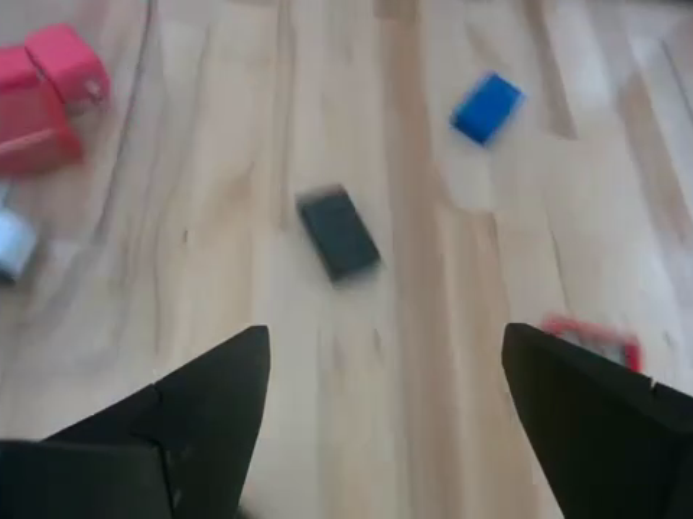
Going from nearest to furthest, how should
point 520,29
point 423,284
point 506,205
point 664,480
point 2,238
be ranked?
point 664,480
point 2,238
point 423,284
point 506,205
point 520,29

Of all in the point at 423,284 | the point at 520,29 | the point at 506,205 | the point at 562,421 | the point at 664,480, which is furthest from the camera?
the point at 520,29

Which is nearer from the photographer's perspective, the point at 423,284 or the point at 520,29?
the point at 423,284

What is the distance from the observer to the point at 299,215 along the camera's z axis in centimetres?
32.6

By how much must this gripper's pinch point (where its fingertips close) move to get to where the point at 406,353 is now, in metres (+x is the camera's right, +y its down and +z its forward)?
(0.027, 0.040, 0.190)

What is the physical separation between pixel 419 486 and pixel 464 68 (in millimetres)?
340

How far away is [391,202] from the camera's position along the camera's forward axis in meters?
0.343

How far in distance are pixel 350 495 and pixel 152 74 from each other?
0.323 meters

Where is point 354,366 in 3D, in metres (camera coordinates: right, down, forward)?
(0.005, 0.067, 0.290)

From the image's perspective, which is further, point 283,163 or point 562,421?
point 283,163

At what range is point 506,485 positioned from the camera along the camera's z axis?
0.906 ft

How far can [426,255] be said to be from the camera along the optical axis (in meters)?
0.330

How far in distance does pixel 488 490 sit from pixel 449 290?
0.126 metres

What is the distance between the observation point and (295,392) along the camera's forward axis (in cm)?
27.8

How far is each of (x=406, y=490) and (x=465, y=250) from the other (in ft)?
0.542

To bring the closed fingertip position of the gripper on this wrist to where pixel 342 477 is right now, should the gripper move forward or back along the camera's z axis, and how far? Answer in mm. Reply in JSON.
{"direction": "forward", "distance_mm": 154}

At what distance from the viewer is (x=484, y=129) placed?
1.219ft

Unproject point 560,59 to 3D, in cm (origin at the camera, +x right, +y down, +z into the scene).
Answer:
(20.3, -18.9, 43.9)

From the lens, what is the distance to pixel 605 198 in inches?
14.91

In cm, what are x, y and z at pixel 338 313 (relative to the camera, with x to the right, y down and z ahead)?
(-0.5, 3.5, 30.2)

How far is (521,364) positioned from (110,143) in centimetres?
31.9

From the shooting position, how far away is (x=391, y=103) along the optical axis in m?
0.382

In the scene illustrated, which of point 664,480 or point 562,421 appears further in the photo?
point 562,421

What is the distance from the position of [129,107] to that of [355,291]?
211 millimetres

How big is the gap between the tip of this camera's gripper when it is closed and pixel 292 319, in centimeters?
19.3

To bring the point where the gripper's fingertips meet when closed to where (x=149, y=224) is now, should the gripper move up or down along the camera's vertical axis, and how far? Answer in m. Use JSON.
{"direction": "up", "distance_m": 0.043}

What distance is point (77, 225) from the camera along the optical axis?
0.967ft
